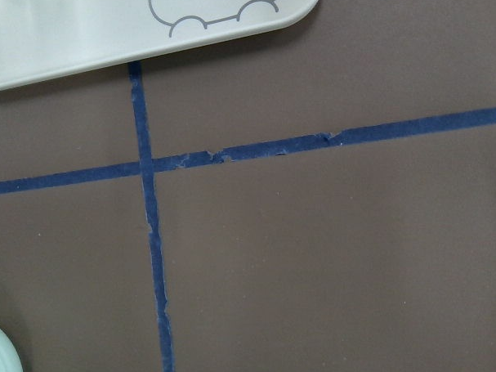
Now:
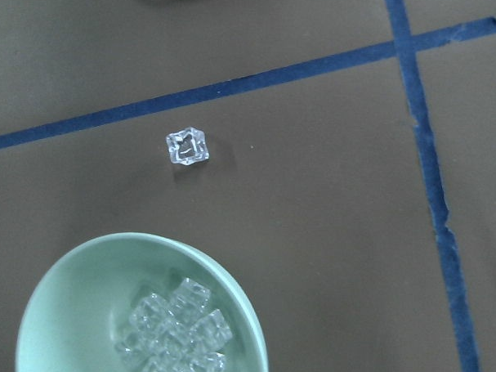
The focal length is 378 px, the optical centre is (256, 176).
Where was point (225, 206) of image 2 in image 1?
[18, 279]
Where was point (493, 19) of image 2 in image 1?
[207, 153]
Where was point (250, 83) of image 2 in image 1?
[39, 182]
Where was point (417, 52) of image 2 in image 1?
[155, 173]
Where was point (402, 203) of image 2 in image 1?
[137, 291]
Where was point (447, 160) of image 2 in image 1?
[169, 261]
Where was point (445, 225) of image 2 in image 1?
[164, 310]
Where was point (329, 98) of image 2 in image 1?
[93, 202]
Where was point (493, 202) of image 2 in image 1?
[197, 297]
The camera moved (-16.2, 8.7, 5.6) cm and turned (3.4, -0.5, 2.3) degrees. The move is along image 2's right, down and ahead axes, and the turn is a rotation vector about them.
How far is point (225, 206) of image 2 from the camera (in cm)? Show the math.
In image 1: (18, 279)
Lens distortion: small
With the camera's turn undone = (18, 279) rotated by (-3.4, 0.5, -2.3) degrees = (23, 312)
Disparity in x = 23 − 225 = -202 px
Pixels from centre = 23 − 256 = -233 px
Depth = (focal length × move right − pixels from centre × move ahead) / disparity = (378 × (-16.2) − (-233) × 5.6) / (-202) = (-6123.6 − (-1304.8)) / (-202) = -4818.8 / (-202) = 23.9 cm
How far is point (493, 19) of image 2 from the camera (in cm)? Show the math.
In image 1: (207, 153)
Lens distortion: small
With the camera's turn undone = (207, 153) rotated by (-3.4, 0.5, -2.3) degrees = (210, 177)
Disparity in x = 210 − 493 = -283 px
Pixels from centre = 210 − 256 = -46 px
Depth = (focal length × move right − pixels from centre × move ahead) / disparity = (378 × (-16.2) − (-46) × 5.6) / (-283) = (-6123.6 − (-257.6)) / (-283) = -5866 / (-283) = 20.7 cm
